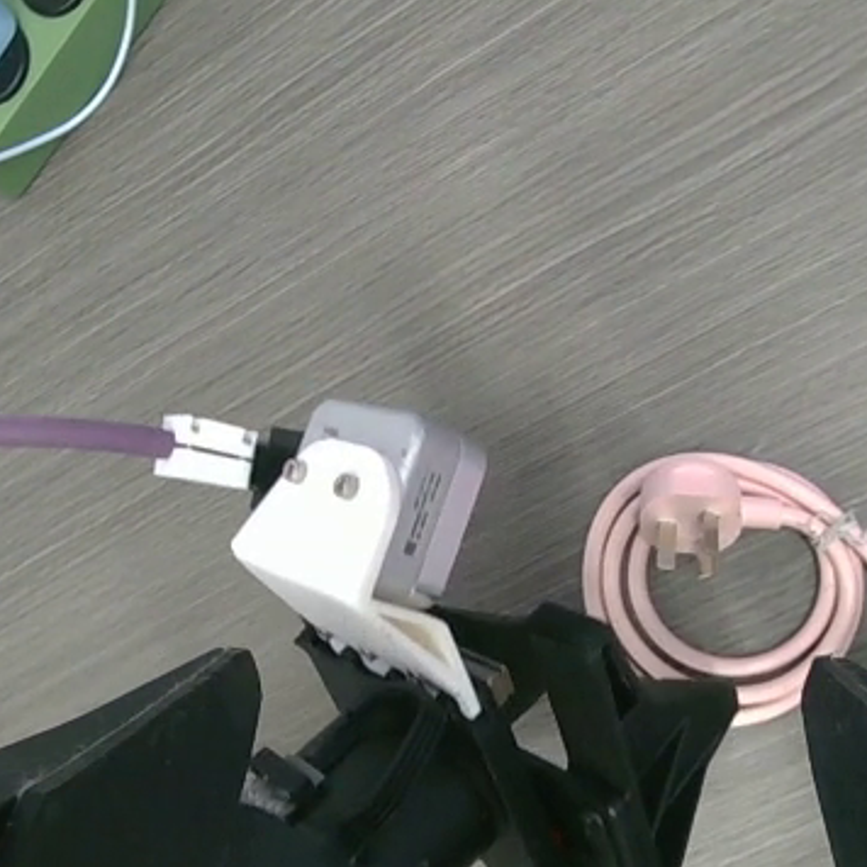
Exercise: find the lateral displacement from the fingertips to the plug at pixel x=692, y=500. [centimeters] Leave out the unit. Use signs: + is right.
5.4

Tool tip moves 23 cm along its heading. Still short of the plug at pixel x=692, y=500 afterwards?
Nope.

